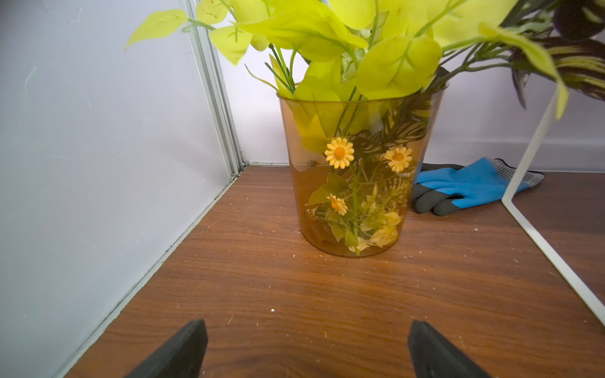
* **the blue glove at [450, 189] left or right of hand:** right
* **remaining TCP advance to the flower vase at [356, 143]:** 0.126 m
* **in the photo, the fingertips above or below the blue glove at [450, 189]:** below
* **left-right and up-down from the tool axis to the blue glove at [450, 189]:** right 0.217 m / down 0.034 m
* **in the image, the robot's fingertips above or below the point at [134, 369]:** above
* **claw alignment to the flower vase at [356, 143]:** right 0.047 m / up 0.048 m
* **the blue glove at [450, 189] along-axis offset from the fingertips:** 0.224 m
